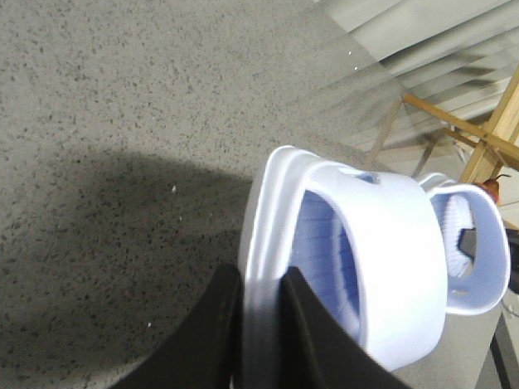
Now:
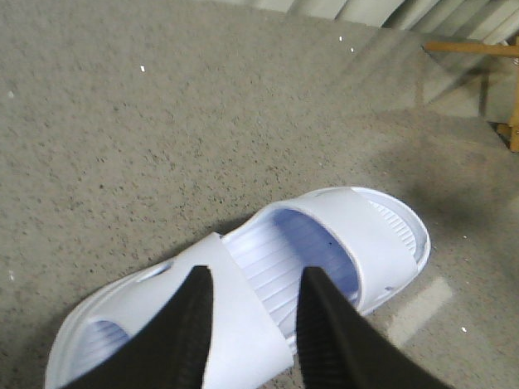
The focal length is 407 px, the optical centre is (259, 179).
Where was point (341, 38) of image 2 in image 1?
[349, 53]
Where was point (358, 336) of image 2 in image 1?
on the gripper
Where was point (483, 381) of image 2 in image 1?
out of view
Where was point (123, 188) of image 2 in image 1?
[140, 88]
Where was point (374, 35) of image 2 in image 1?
[372, 65]
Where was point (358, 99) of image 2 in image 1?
[351, 114]
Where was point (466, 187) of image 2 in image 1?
hidden
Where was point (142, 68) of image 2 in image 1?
out of view
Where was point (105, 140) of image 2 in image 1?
[134, 26]
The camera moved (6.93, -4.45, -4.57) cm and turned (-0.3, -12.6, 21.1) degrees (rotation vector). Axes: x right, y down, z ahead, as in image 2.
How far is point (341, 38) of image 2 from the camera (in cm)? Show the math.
Match in image 1: (349, 53)
Lens distortion: small
Corrected for the turn = (349, 53) rotated by (0.3, 12.6, -21.1) degrees = (390, 0)
Parallax in x = 390 - 341 = 49 px
Pixels from centre = 390 - 259 = 131 px
Depth = (focal length * move right - pixels from centre * move ahead) / parallax = (407 * 6.93 - 131 * (-4.57)) / 49 = (2820.51 - (-598.67)) / 49 = 3419.18 / 49 = 69.8 cm
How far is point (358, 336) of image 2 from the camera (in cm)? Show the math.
Match in image 1: it moves with the camera, so can't triangulate
Estimated depth: about 8.0 cm
